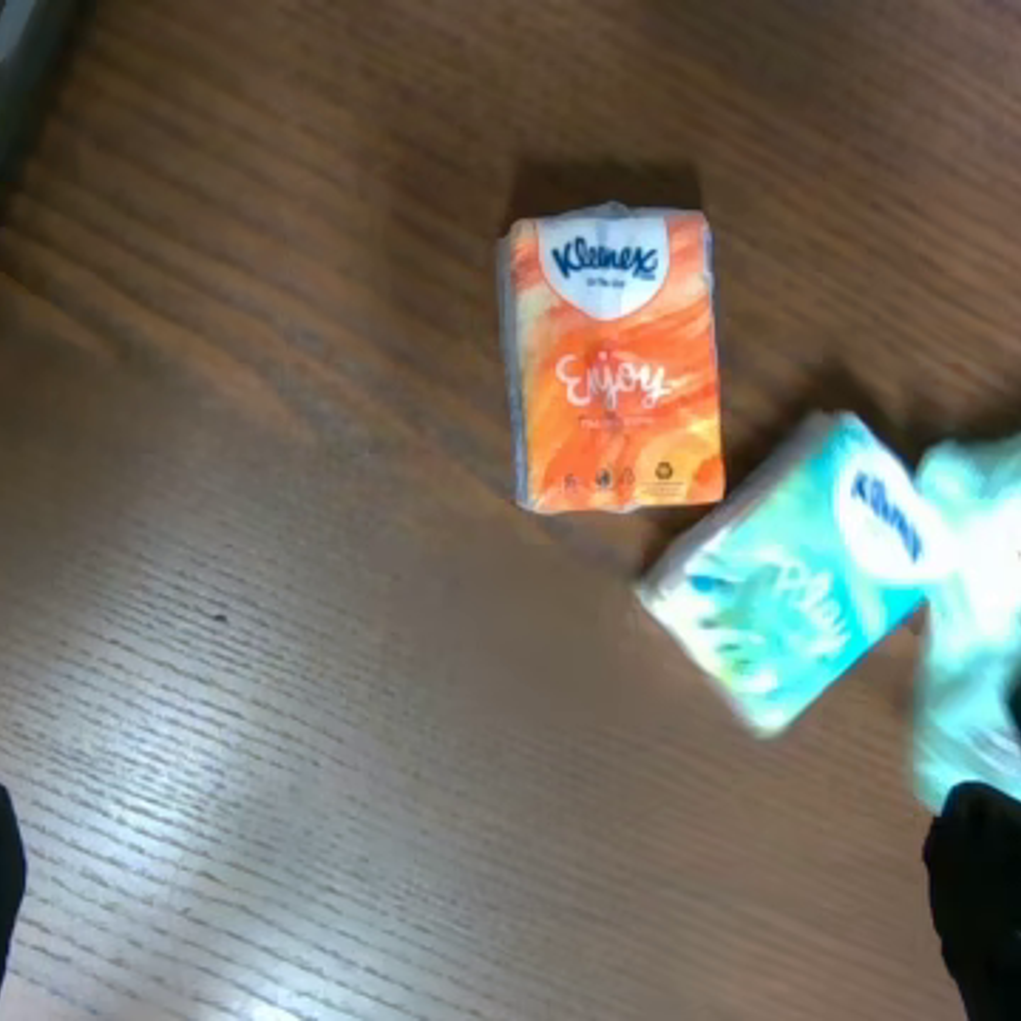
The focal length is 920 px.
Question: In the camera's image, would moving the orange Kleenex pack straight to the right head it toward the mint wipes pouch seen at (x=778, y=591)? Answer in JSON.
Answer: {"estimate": "yes"}

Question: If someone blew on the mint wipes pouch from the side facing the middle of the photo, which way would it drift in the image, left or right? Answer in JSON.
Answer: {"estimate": "right"}

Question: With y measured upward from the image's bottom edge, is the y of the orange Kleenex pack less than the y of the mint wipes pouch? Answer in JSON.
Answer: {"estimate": "no"}

